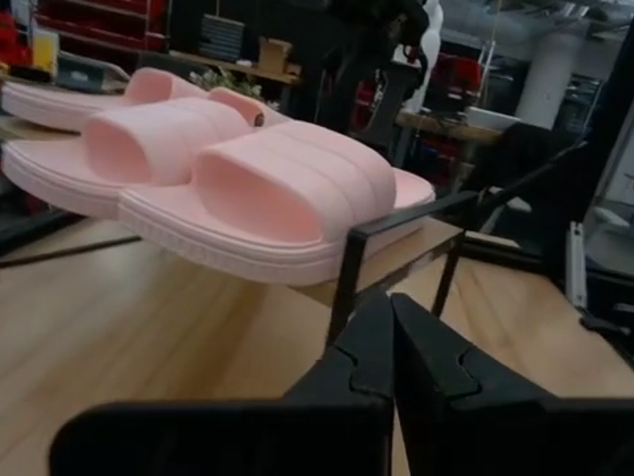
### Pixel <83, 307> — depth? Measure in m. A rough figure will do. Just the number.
0.42

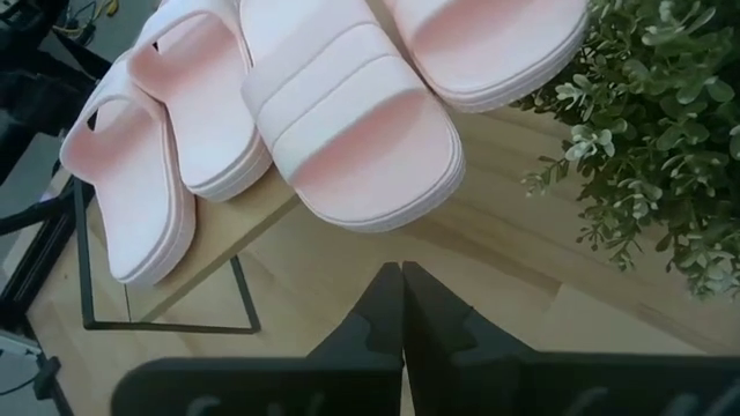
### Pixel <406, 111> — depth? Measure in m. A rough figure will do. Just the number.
0.20

